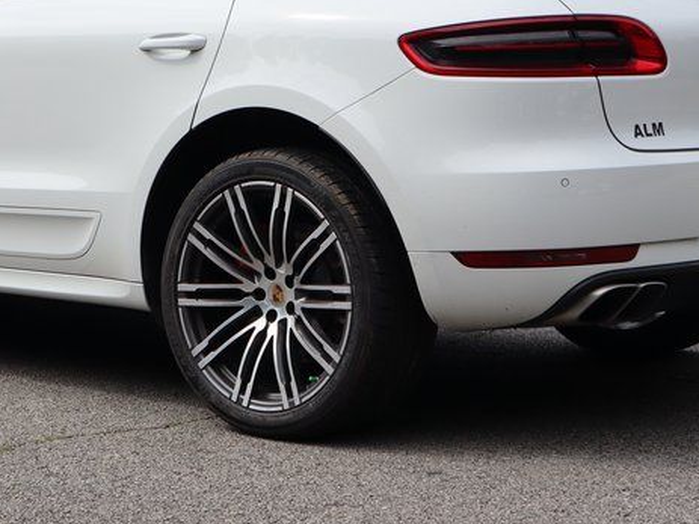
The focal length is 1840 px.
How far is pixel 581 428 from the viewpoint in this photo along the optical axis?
17.7ft

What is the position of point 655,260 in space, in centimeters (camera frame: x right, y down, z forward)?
(79, 0, 481)

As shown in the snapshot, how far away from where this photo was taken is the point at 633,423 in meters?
5.45

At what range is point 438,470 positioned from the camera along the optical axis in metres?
4.87

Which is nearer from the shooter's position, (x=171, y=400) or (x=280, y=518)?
(x=280, y=518)

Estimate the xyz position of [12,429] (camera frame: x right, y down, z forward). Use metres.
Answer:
(-0.97, 0.48, 5.27)

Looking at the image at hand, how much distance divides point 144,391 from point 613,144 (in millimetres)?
1864

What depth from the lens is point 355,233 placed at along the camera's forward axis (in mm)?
4870

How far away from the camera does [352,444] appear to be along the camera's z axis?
5114 mm

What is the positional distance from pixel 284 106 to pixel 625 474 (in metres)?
1.32

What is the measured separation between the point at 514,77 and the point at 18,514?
64.5 inches

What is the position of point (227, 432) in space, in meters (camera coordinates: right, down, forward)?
(-0.35, 0.49, 5.30)

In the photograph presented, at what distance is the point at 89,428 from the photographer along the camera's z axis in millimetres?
5318

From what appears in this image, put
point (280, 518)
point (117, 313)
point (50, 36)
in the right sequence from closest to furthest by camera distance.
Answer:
1. point (280, 518)
2. point (50, 36)
3. point (117, 313)

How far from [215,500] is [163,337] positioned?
7.73ft

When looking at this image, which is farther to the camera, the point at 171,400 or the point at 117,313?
the point at 117,313

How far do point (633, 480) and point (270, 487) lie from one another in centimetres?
93

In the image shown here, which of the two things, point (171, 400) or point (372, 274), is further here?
point (171, 400)

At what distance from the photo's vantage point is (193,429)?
533cm

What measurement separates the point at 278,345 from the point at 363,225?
0.47 m

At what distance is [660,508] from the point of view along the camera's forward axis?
4.54m

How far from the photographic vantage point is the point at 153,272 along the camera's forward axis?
545cm

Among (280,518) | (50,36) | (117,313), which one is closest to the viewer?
(280,518)
